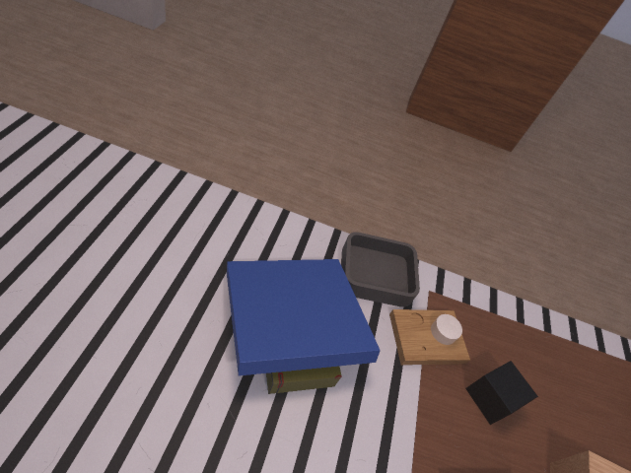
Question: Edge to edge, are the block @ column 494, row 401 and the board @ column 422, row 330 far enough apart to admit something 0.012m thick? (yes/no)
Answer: Yes.

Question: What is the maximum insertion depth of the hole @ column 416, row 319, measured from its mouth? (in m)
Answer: 0.003

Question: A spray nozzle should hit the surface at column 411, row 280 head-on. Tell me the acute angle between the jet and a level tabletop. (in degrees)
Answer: 6

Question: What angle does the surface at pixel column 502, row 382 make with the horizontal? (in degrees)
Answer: 0

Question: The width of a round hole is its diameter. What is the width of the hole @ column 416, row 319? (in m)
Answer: 0.020

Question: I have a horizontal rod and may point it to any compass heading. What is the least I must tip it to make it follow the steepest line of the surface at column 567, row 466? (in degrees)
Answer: 90

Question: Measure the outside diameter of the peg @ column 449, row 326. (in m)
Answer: 0.037

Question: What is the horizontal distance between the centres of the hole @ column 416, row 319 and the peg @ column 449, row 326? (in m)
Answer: 0.040

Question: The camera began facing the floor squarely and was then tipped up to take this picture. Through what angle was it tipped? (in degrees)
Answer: 41

